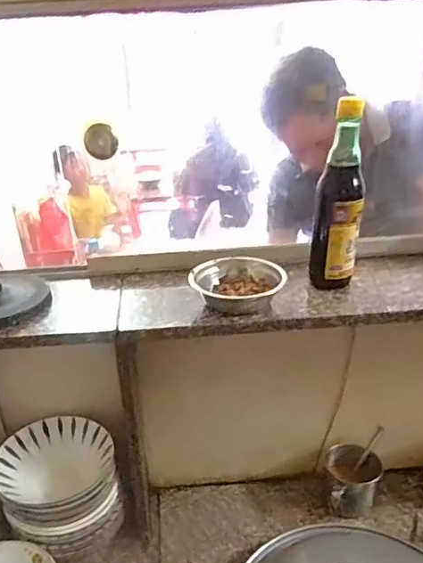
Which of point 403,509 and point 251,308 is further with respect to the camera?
point 403,509

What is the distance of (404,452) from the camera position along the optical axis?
0.940m

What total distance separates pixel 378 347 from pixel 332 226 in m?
0.293

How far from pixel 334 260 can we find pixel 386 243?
160 millimetres

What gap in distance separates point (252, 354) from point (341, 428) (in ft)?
0.721

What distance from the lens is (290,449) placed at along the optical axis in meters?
0.980

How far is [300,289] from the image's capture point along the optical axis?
0.742 meters

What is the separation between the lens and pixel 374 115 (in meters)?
1.379

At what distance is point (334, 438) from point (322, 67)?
72.4 cm

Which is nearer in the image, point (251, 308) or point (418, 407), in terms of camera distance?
point (251, 308)

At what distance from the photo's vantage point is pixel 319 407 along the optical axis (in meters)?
0.960

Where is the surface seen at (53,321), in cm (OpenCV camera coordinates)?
(-21.7, 5.7, 68.8)

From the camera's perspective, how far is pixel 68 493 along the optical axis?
0.769 meters

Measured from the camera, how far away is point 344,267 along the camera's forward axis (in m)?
0.730

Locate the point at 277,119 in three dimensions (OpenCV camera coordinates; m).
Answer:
(0.141, -0.340, 1.219)

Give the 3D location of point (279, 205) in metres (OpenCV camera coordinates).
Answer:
(0.169, -0.177, 1.348)

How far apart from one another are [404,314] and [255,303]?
20.2 centimetres

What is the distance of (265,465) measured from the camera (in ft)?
3.241

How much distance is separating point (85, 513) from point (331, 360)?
20.05 inches

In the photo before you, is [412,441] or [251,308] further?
[412,441]

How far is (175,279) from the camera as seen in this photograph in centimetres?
78.7
